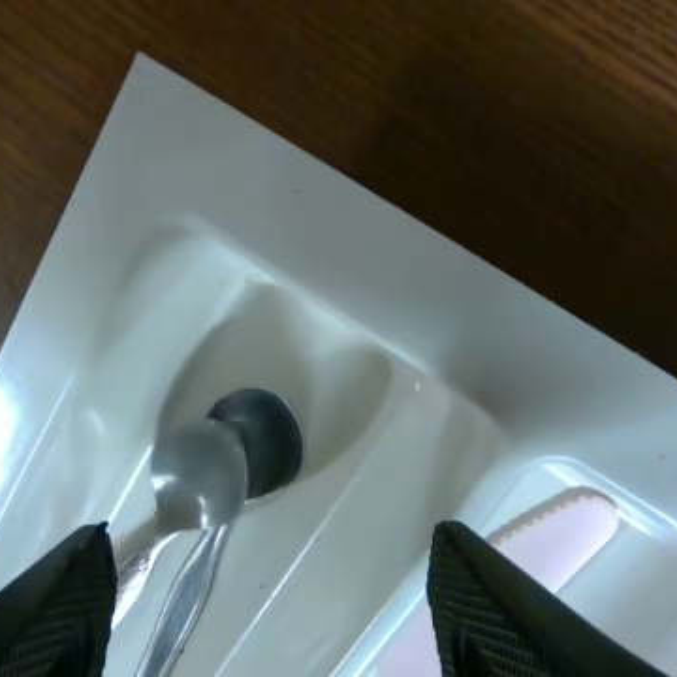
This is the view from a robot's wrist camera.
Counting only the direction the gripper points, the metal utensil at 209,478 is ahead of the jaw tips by 4 cm.
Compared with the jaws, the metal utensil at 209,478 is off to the left.
